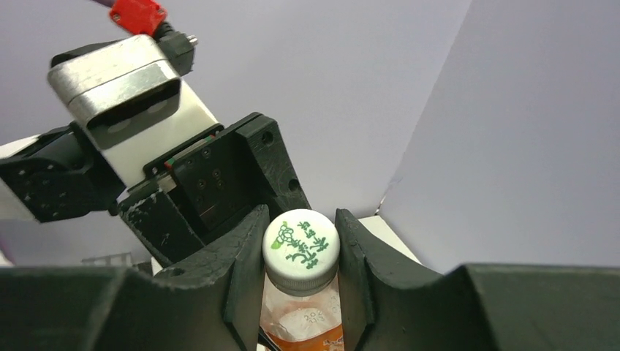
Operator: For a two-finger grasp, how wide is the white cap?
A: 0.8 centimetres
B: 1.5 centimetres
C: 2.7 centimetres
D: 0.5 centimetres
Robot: C
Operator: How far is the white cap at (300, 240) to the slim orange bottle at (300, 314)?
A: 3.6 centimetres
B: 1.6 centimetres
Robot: A
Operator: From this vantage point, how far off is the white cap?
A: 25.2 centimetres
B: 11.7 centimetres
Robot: B
